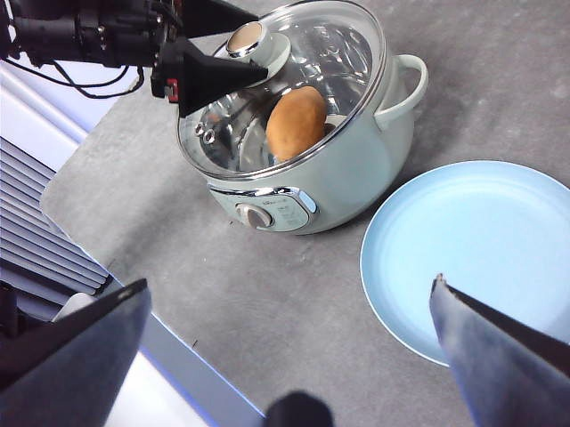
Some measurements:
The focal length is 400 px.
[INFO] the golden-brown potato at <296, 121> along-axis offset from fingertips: 32.2 centimetres
